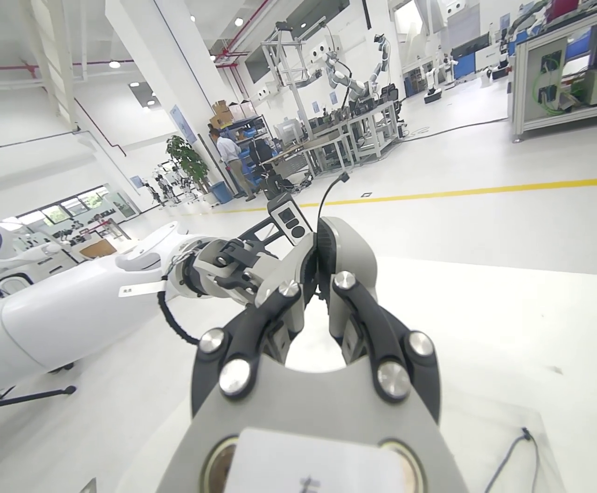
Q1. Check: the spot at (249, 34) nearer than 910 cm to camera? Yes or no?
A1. yes

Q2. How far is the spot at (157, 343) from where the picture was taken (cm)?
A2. 171.6 cm

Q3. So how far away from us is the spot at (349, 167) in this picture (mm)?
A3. 3891 mm

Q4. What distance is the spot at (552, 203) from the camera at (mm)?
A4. 1430 mm

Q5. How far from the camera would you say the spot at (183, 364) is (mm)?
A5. 1446 mm

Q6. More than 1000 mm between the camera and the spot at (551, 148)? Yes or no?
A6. yes

